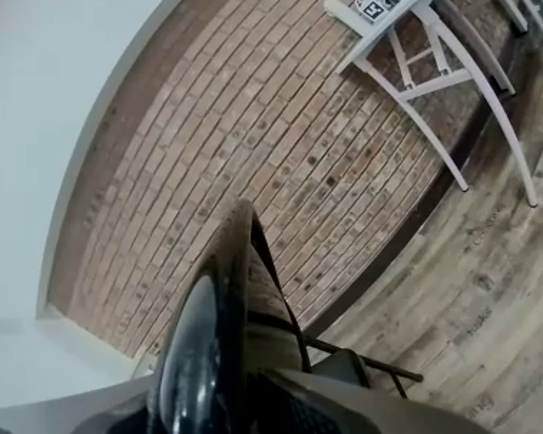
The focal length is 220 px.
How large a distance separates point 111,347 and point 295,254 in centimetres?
123.3

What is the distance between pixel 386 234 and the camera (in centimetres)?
95.7

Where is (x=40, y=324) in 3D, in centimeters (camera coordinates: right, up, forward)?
(-131.8, -56.7, 70.2)

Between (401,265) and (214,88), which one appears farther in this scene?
(401,265)

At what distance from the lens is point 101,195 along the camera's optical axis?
2.576 ft

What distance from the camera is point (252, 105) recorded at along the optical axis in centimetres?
80.7

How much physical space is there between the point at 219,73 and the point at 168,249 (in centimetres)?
75.2

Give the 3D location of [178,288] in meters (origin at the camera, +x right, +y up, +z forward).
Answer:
(-0.429, -0.327, 0.900)

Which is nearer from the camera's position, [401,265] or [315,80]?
[315,80]

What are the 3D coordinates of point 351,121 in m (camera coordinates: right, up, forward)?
(0.321, 0.382, 0.855)

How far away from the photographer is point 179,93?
0.77 meters

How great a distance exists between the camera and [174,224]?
33.40 inches

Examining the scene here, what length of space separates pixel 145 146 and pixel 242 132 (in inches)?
15.52

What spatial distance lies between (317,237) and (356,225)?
17.6 centimetres

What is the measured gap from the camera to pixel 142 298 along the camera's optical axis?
890mm

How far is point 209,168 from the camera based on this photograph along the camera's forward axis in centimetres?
82.8

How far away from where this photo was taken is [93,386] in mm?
673

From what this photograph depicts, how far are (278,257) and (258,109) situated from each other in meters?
0.59

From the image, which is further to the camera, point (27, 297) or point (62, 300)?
point (62, 300)

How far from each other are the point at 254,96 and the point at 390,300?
3.157ft

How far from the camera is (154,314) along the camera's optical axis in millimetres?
911
